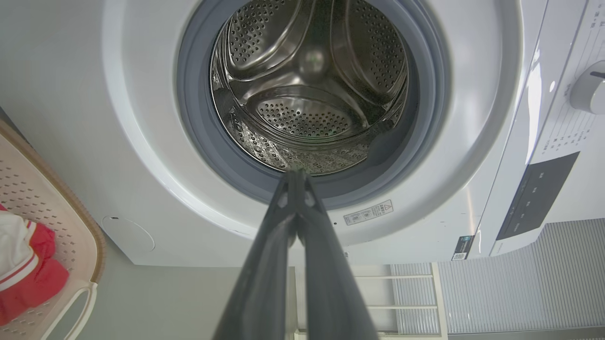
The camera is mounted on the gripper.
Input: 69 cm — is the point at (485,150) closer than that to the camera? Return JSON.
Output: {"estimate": true}
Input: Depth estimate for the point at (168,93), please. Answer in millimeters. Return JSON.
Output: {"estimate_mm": 311}
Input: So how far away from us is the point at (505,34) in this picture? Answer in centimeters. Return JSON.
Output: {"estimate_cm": 22.7}
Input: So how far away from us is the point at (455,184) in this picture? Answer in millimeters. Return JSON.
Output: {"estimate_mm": 329}
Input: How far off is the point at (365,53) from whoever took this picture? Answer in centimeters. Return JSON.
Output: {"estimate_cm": 59.0}
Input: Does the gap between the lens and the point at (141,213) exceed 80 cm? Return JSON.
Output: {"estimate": false}
